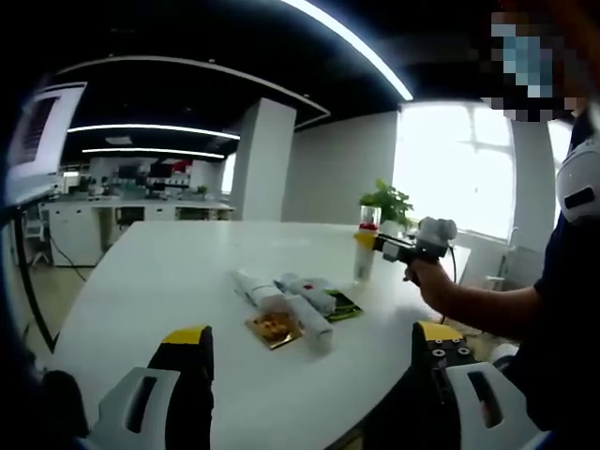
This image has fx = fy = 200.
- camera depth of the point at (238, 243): 0.65m
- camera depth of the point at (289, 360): 0.19m
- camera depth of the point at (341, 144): 3.16m
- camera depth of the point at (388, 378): 0.17m
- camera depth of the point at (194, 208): 2.22m
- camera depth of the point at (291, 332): 0.24m
